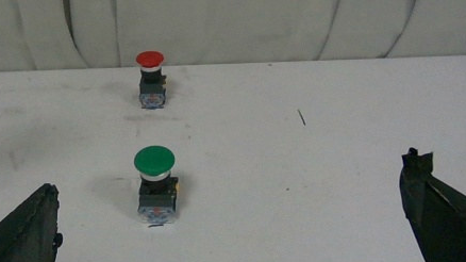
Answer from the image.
If the camera faces along -z, as in OpenGL, which would have the smaller z coordinate, the round cap seen at (154, 160) or the red-capped button seen at (148, 59)? The red-capped button.
If you read the image row by row starting at the bottom edge, which of the round cap seen at (154, 160) or the red-capped button seen at (148, 59) comes up first? The round cap.
With one ping from a sonar on the camera, would it pick up the echo off the round cap seen at (154, 160) before the one off the red-capped button seen at (148, 59)? Yes.
